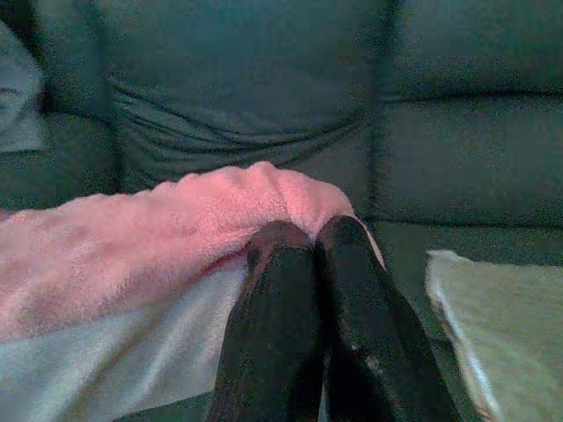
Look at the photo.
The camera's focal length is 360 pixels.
The pillow at pixel 506,330 closer than the point at 154,22? Reply YES or NO. -> YES
distance from camera to the point at 236,110 (cm)? Just the number. -> 59.1
Estimate, in the real 3D scene, the distance from the pillow at pixel 506,330 to the point at 258,181. Measure in cm. Just the number. -> 39.7
Is distance camera to the point at 486,304 smaller than 26 centimetres? Reply YES or NO. -> NO
How far into the scene is the point at 163,12, counting from the camera (cm)? Just the number. -> 54.2
How far from the camera would you say the point at 73,369 is (cm)? Just the number. -> 8.6
